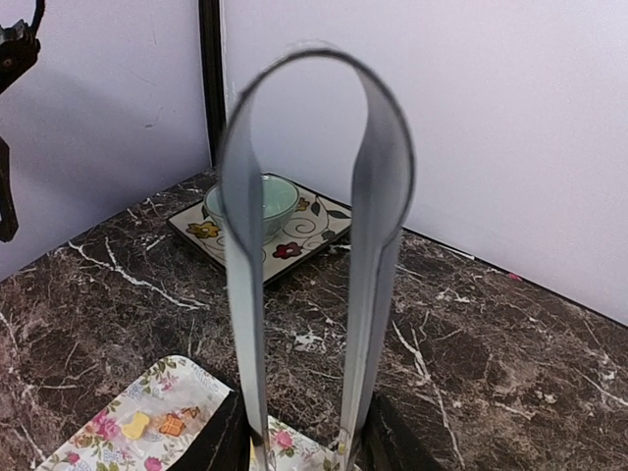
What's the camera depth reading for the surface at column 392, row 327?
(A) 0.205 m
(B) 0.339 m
B
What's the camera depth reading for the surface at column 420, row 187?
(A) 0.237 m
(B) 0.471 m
B
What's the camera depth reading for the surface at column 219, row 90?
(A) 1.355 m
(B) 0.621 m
B
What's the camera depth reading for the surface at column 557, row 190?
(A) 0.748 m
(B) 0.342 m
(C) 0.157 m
B
